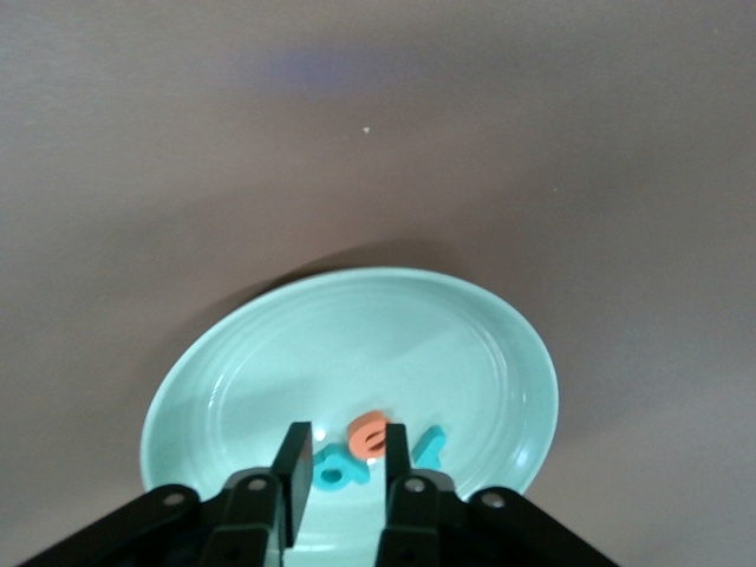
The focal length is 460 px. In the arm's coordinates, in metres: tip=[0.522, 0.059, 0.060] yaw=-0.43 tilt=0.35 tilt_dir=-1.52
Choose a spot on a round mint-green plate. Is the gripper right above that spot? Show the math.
Round mint-green plate: at (418, 345)
Where the gripper would land: (334, 357)
Error right in the image ≈ 0.042 m
Error up in the image ≈ 0.003 m
Image right, in the arm's axes = (cos(yaw), sin(yaw)) = (cos(-0.43), sin(-0.43)) = (0.909, -0.417)
Image up, in the arm's axes = (-sin(yaw), cos(yaw)) = (0.417, 0.909)
Move = error right × image right + error up × image up = 0.042 × (0.909, -0.417) + 0.003 × (0.417, 0.909) = (0.039, -0.015) m
Target = tip + move = (0.522, 0.059) + (0.039, -0.015) = (0.561, 0.044) m
Distance to move = √(0.039² + (-0.015)²) = 0.042 m
Lined up (within 0.02 m)? 0.042 ≥ 0.02, so no
